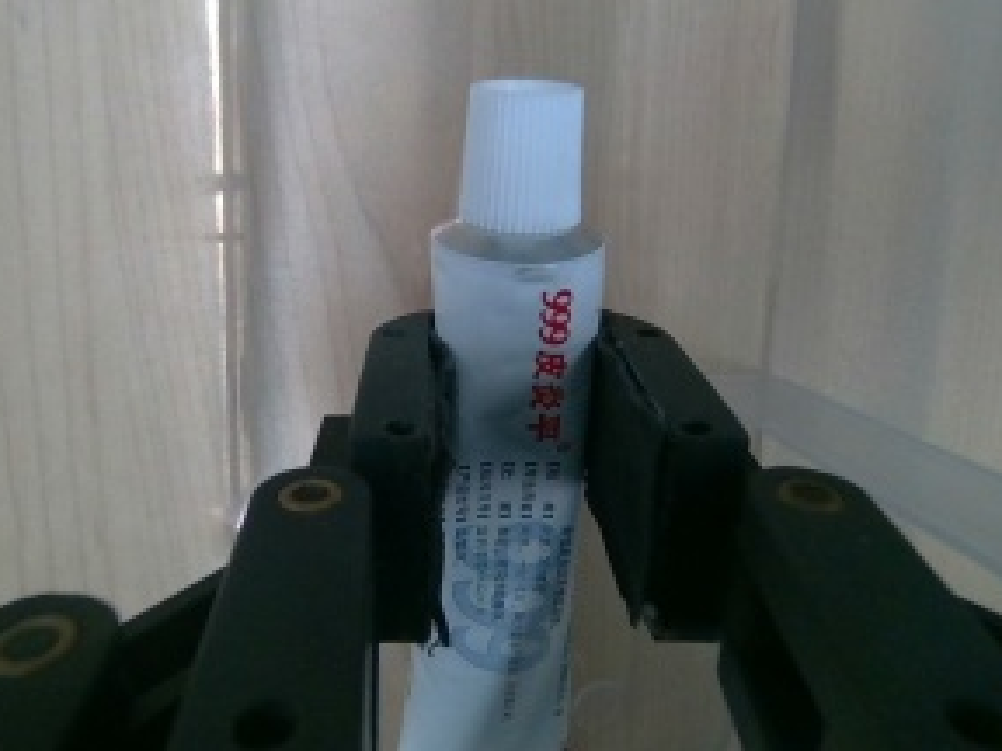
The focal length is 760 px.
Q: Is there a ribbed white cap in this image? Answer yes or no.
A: Yes
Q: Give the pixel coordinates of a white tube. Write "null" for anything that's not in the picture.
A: (516,439)
